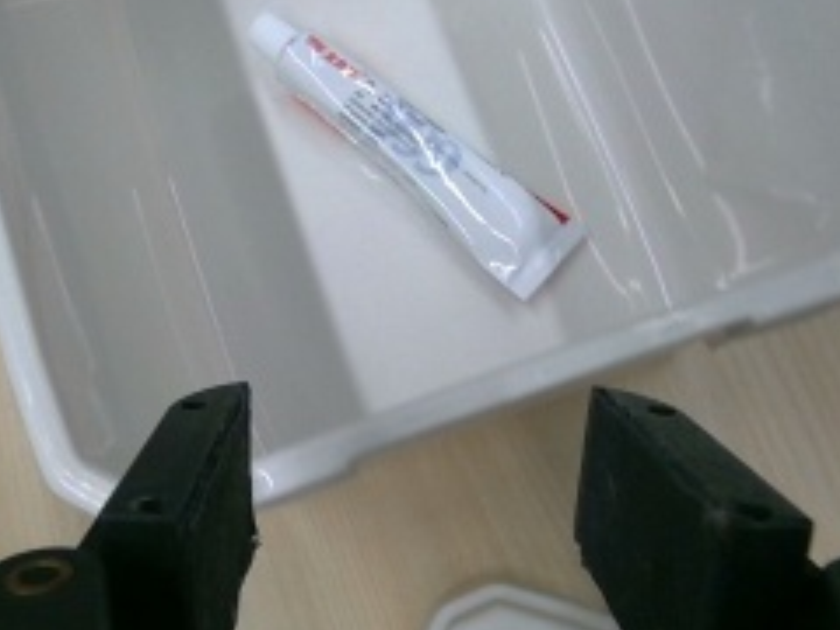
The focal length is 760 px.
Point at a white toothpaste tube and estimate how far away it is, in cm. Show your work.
Pixel: (516, 232)
Edges: (264, 15), (553, 264)
Size in the image = √((553 - 264)² + (264 - 15)²) = 381 px
Real size ≈ 13.6 cm
Depth = focal length · real size / size in the image = 760 · 13.6 / 381 = 27.1 cm
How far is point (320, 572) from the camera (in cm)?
25.5
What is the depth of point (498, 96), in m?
0.27
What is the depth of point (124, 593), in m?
0.07
